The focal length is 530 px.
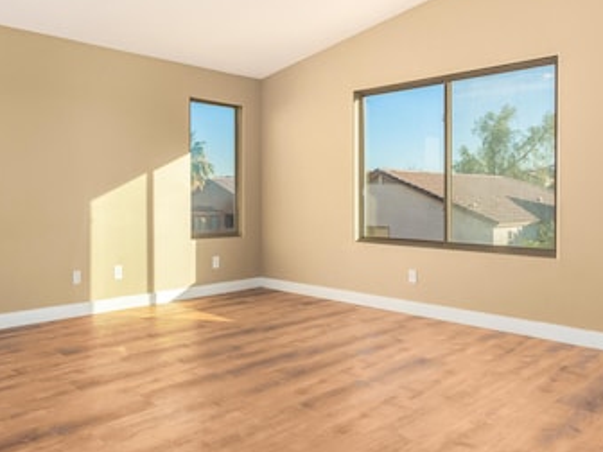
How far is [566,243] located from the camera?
436 cm

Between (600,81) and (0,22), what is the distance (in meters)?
4.68

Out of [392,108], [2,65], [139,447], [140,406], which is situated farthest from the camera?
[392,108]

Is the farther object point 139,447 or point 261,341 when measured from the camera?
point 261,341

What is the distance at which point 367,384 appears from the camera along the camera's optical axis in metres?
3.27

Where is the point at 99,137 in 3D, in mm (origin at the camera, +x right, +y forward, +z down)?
(-1928, 4842, -846)

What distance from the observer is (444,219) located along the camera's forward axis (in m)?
5.05

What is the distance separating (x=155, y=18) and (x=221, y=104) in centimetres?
168

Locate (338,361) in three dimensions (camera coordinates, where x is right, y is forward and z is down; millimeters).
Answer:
(222, 3707, 897)

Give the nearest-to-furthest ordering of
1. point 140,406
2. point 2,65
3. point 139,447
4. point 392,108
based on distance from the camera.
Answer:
1. point 139,447
2. point 140,406
3. point 2,65
4. point 392,108

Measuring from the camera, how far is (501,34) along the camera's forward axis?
455cm

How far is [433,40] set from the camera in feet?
16.2

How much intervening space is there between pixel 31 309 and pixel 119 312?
0.80 metres

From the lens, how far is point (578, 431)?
2.76 m

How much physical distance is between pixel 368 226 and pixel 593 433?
3119 mm

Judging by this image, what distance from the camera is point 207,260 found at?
19.4ft

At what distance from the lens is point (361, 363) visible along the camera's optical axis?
12.1 feet

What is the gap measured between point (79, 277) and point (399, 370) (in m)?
2.94

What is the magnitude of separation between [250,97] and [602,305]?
4052mm

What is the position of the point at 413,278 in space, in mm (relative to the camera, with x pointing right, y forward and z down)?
(1008, 5176, 476)

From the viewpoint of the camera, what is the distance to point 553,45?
4.31m

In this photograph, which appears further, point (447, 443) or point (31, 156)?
point (31, 156)

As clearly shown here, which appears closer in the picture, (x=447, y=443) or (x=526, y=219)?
(x=447, y=443)
